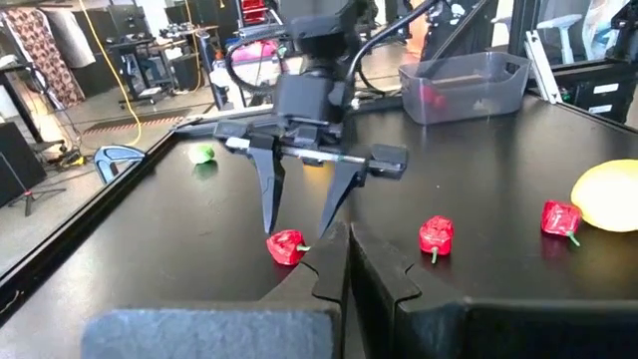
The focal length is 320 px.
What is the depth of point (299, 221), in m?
0.36
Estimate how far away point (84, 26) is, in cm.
419.0
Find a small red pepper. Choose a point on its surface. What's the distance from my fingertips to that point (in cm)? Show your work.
Where the fingertips would meet: pixel (351, 238), depth ≈ 11.0 cm
Small red pepper: pixel (437, 228), depth ≈ 27.5 cm
Ahead = object depth − fingertip depth = 27.5 − 11.0 = 16.5 cm
Right of the fingertips ≈ 8.9 cm
Down from the fingertips ≈ 2.1 cm
Total distance = √(ahead² + right² + down²) = √(16.5² + 8.9² + 2.1²) = 18.9 cm
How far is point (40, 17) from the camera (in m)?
3.91
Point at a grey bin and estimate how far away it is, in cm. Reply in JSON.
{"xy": [462, 94], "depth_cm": 52.1}
